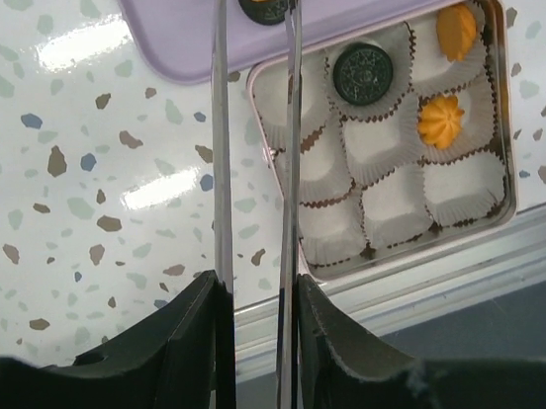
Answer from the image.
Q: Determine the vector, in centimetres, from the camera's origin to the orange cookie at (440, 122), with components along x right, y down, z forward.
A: [13.3, -7.6, 31.5]
